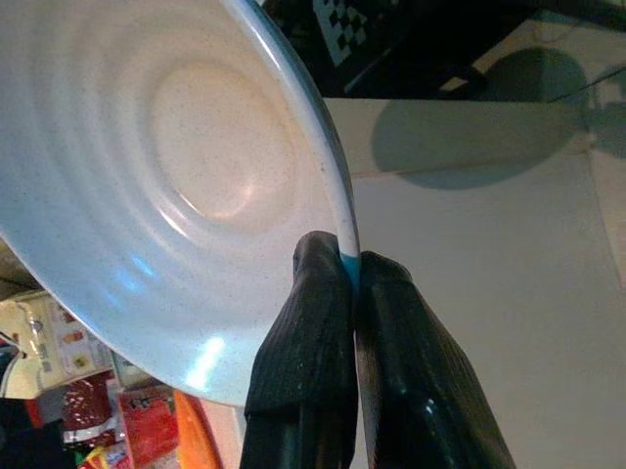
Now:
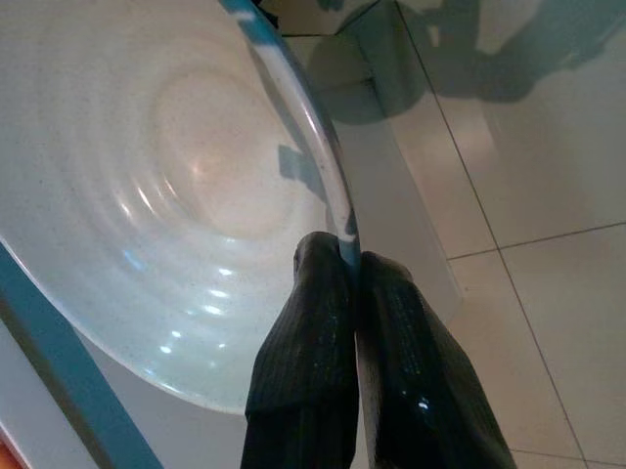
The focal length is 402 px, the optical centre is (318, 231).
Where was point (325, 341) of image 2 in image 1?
on the gripper
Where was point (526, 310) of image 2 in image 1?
out of view
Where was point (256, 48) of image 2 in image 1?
moved
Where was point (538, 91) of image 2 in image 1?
out of view
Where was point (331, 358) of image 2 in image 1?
on the gripper
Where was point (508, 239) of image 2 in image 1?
out of view
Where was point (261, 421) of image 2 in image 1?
on the gripper
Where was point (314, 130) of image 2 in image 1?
moved
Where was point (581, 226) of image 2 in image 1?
out of view
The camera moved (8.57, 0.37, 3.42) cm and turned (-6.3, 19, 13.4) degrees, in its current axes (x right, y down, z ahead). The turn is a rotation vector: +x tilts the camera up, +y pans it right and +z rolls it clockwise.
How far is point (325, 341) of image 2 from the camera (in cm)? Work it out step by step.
In image 1: it moves with the camera, so can't triangulate
Depth ≈ 6.4 cm
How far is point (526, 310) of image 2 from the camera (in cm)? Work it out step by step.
In image 1: out of view, so can't triangulate
Depth ≈ 82.9 cm
